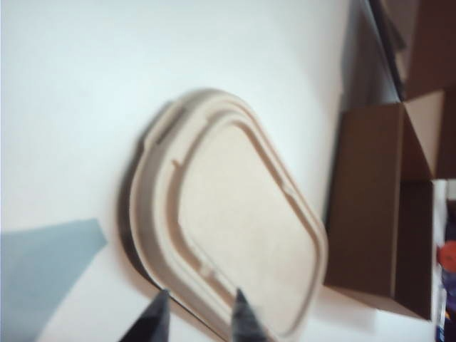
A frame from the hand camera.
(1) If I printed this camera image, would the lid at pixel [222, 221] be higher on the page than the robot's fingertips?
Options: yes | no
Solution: yes
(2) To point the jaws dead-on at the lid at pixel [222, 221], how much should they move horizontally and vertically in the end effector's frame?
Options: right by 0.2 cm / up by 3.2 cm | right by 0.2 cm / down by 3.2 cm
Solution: right by 0.2 cm / down by 3.2 cm
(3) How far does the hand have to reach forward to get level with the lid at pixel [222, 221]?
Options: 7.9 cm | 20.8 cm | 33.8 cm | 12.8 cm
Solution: 7.9 cm
